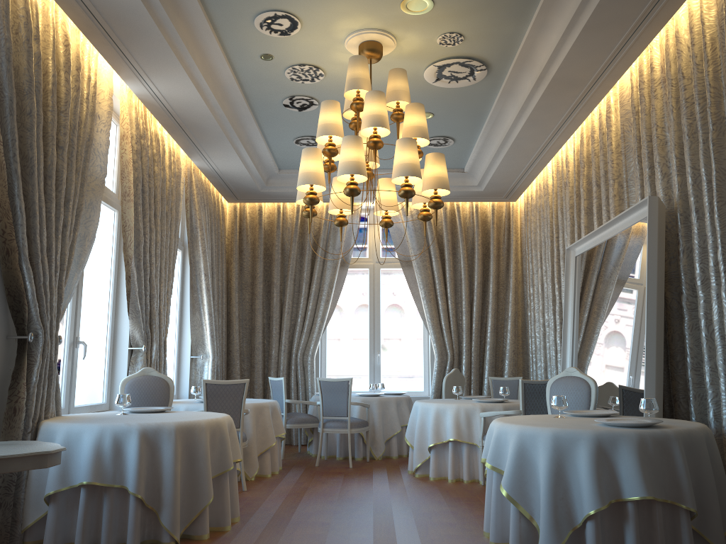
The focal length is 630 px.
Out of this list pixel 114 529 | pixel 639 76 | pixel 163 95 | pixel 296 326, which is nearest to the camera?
pixel 114 529

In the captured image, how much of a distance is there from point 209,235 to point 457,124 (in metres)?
4.05

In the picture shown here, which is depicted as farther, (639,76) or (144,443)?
(639,76)

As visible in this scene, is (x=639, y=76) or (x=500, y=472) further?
(x=639, y=76)

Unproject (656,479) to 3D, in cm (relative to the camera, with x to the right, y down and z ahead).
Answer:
(177, 125, 379)

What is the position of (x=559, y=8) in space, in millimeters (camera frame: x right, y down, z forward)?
(1674, -2255, 5369)

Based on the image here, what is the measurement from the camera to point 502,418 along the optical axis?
4.76 meters

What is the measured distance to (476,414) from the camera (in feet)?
22.5

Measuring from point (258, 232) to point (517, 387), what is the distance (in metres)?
4.96

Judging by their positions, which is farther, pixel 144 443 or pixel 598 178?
pixel 598 178

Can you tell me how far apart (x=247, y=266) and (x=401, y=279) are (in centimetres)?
736

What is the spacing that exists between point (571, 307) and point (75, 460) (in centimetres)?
534

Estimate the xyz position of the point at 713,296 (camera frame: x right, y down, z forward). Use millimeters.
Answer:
(2627, 183, 4712)

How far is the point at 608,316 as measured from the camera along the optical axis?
6.09 metres

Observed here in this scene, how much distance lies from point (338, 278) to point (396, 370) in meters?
7.01

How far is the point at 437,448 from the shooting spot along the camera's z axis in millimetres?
7017

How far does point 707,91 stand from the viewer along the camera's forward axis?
4798 mm

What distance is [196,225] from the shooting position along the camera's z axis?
903cm

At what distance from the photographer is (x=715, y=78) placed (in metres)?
4.79

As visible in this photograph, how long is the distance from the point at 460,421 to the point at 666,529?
10.3 ft

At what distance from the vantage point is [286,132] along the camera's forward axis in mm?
8347

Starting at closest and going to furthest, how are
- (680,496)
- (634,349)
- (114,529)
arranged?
(680,496), (114,529), (634,349)

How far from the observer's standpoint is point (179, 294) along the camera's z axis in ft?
30.7
